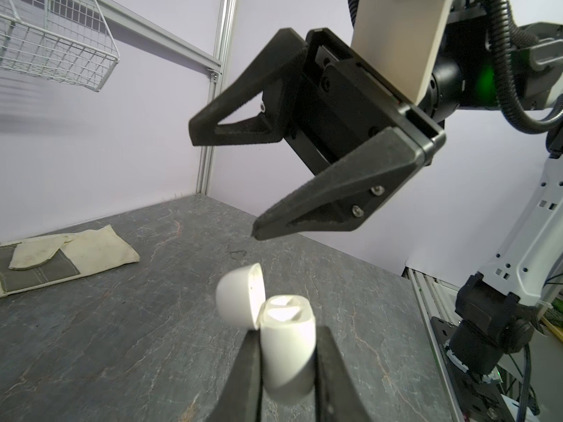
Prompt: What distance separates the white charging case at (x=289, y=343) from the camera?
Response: about 0.077m

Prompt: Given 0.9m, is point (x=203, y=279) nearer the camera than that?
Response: yes

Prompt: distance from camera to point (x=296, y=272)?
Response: about 0.534m

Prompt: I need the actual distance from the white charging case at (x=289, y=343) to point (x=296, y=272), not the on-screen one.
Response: about 0.466m

